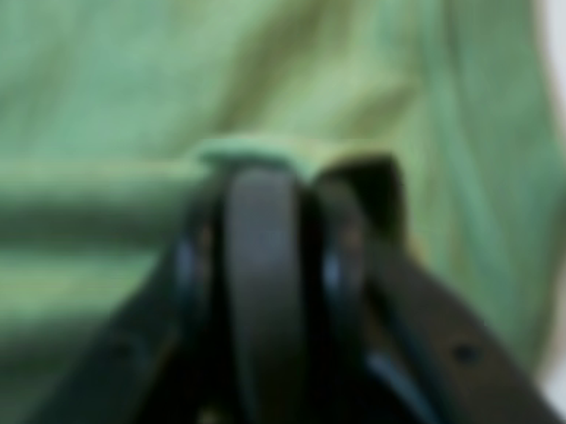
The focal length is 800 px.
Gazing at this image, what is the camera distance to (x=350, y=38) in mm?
193

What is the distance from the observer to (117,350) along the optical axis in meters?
0.085

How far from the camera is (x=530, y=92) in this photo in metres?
0.195

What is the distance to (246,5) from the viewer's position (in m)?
0.192

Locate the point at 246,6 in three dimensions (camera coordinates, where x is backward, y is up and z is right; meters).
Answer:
(-0.192, 0.047, -0.008)

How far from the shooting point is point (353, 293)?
0.094m

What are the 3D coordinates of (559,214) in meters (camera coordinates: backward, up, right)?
(-0.185, -0.001, 0.064)

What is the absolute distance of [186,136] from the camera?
0.184 metres

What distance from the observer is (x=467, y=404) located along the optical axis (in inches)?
2.88

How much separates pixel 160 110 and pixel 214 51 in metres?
0.018

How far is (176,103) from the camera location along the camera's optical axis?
0.186 m

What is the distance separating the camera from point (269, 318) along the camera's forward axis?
9.2 centimetres

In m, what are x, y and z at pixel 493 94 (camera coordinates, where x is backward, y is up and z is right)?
(-0.189, 0.027, 0.049)
